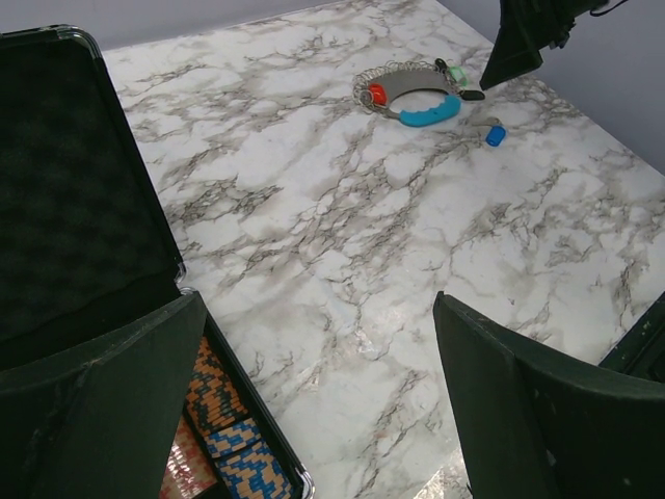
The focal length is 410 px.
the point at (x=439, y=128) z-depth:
24.0 inches
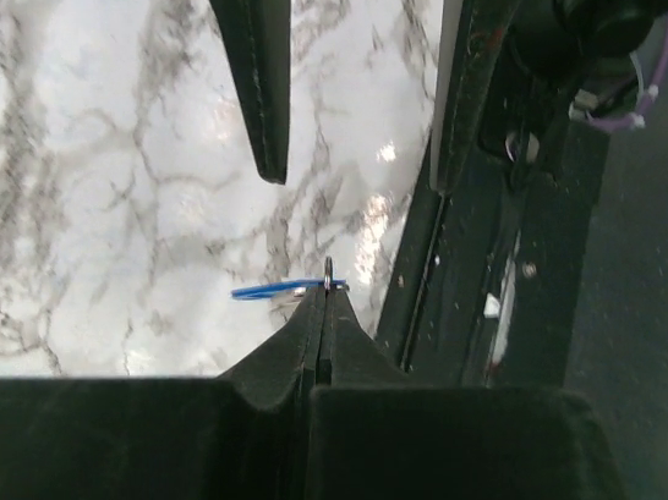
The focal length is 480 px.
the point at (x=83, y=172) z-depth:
12.4 inches
